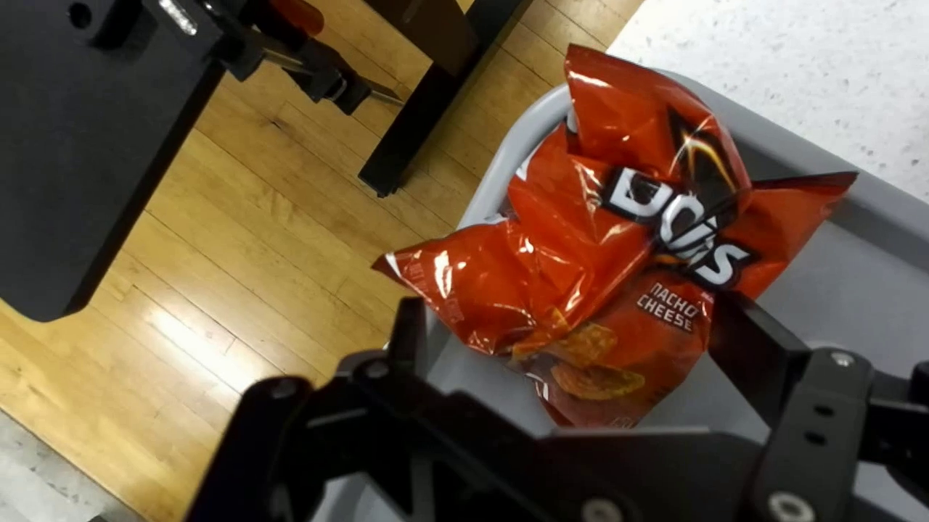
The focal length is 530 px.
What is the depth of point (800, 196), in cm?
17.7
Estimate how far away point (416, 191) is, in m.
1.13
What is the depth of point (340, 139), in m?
1.13
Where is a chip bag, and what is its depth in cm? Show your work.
Position in the image: (572, 287)
Edge pixels: (498, 355), (713, 117)
Size in the image = sqrt((713 - 498)**2 + (355 - 117)**2) = 321 px
Physical size ~ 10.3 cm
Depth = focal length * physical size / size in the image = 530 * 10.3 / 321 = 17.0 cm
